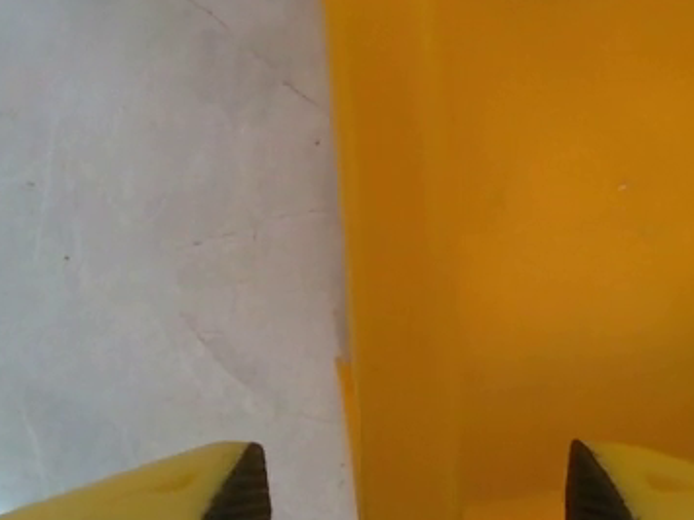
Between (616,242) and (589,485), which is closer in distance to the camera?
(589,485)

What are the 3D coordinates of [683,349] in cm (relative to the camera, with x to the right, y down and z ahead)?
(7.2, 1.9, 16.0)

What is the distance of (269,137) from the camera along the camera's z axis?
0.472 feet

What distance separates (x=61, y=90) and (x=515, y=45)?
0.08 metres

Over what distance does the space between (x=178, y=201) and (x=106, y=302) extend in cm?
2.4

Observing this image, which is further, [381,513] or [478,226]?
[478,226]

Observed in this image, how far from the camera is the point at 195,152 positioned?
14.4 centimetres

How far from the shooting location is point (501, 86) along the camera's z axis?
14.4cm

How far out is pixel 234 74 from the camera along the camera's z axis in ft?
0.46

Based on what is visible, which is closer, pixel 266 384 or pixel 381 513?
pixel 381 513

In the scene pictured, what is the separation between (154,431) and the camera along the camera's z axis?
0.15m

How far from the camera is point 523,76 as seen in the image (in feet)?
0.47

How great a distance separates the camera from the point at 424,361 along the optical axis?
71mm

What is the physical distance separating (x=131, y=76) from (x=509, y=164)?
2.86 inches

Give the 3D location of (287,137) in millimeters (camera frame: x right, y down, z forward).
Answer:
(-11, -23, 144)

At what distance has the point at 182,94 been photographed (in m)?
0.14

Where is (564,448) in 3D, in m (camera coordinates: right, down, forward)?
(0.046, 0.040, 0.163)

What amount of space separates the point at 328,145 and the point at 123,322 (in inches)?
2.01

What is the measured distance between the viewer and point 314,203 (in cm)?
14.7

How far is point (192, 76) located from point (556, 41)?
0.07 metres

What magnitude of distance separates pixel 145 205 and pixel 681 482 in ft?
0.34
